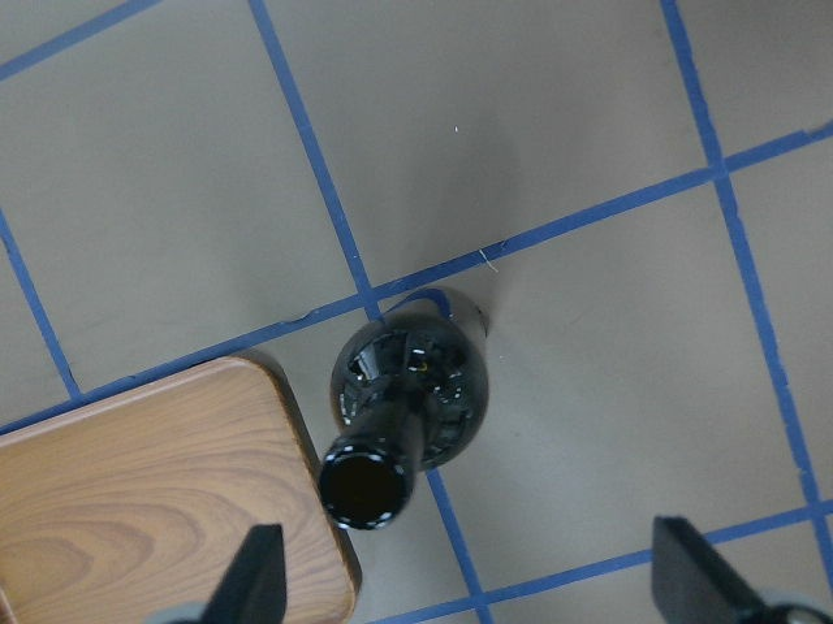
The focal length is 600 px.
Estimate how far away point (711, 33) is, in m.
0.386
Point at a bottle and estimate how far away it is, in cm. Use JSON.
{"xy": [385, 408], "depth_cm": 24.1}
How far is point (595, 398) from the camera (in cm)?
43.2
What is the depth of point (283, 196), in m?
0.433
